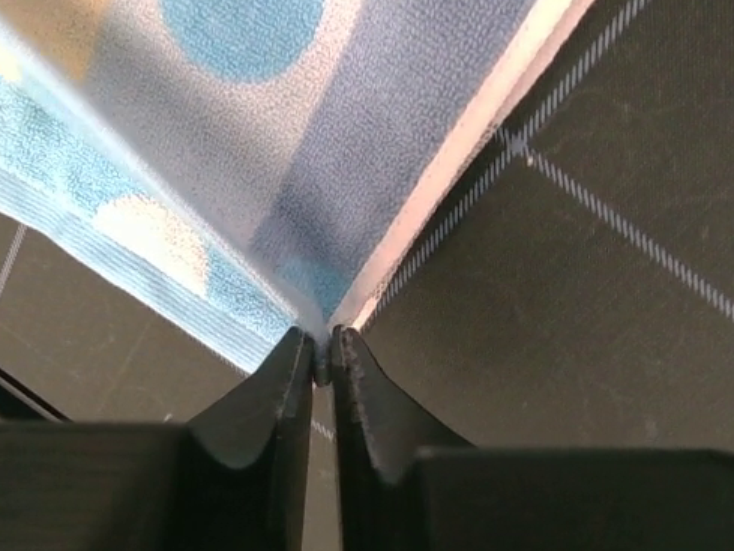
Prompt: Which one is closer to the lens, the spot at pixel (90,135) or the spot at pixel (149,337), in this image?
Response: spot at pixel (90,135)

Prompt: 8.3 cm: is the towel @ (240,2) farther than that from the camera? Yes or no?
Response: yes

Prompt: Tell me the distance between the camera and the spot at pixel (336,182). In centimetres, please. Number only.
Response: 15.4

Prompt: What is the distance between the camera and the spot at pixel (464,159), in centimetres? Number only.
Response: 14.5

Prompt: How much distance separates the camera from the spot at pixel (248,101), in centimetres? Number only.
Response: 15.0

